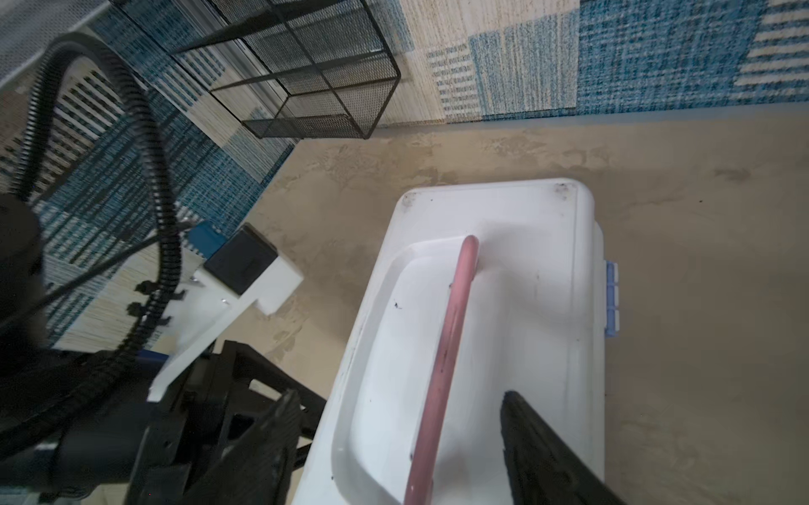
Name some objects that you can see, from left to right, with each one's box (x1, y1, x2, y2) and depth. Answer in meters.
1. white plastic storage box: [293, 179, 606, 505]; 0.146 m
2. pink rod: [404, 235, 479, 505]; 0.112 m

